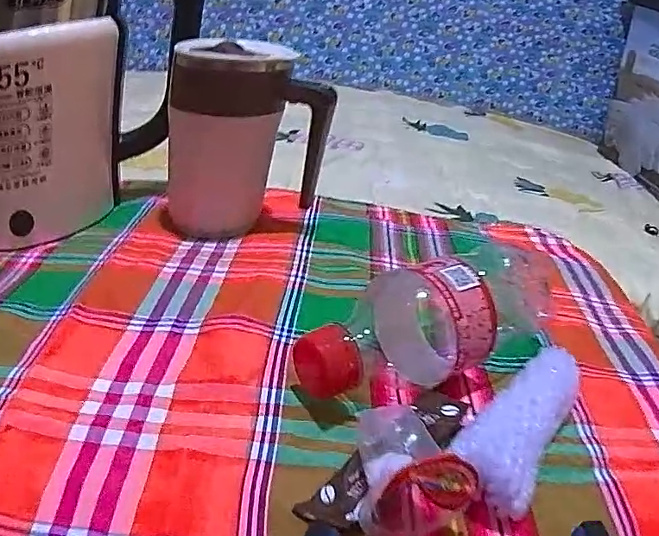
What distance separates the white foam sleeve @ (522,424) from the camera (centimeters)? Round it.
20 centimeters
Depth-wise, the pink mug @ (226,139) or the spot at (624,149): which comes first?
the pink mug @ (226,139)
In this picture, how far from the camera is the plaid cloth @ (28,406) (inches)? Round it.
8 inches
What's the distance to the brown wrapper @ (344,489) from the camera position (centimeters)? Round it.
19 centimeters
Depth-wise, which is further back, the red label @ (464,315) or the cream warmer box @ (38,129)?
the cream warmer box
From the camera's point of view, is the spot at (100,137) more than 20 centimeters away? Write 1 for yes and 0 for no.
1
